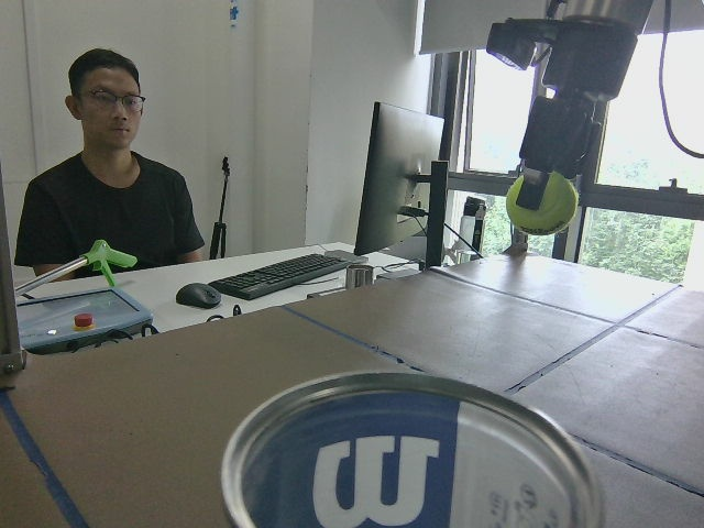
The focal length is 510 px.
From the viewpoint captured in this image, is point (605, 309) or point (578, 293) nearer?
point (605, 309)

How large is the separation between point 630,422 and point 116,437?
0.516m

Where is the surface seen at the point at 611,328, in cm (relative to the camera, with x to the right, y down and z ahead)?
(42.1, 10.0, 83.3)

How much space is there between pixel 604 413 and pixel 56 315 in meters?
0.911

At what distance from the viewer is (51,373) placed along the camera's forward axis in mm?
578

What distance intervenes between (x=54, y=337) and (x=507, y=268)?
36.80 inches

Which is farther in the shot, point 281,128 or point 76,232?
point 281,128

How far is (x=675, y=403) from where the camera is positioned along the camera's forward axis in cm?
58.8

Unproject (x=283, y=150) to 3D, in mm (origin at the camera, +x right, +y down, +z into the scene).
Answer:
(-330, -557, 2438)

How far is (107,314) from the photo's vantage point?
3.163 feet

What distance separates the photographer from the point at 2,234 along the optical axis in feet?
1.735

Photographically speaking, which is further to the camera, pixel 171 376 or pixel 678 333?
pixel 678 333

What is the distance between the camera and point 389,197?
1141 millimetres

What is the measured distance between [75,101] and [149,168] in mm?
256

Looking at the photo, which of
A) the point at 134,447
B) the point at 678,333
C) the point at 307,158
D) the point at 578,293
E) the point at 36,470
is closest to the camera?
the point at 36,470

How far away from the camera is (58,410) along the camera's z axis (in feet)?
1.653

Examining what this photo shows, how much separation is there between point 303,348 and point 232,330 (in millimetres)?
117

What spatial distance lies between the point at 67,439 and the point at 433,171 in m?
0.983

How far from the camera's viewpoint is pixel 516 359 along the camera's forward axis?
0.687 metres

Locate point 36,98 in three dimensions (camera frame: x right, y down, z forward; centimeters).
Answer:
(-128.4, -68.6, 207.3)

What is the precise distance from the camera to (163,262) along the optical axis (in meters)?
1.519

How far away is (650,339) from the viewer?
2.591ft

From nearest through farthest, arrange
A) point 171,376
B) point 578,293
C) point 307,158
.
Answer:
point 171,376 → point 578,293 → point 307,158
